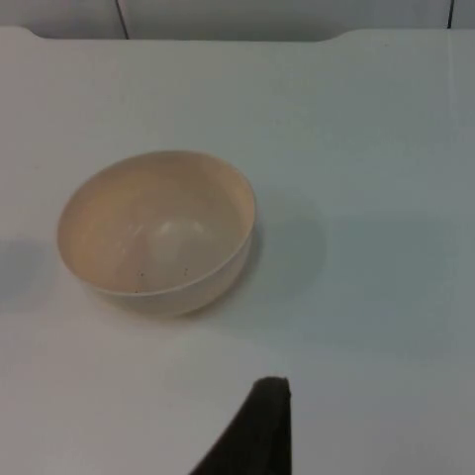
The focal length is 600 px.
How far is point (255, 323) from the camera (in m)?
0.459
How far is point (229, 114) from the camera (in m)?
0.630
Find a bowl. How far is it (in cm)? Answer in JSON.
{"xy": [156, 231], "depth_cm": 50.7}
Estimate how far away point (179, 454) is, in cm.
39.6
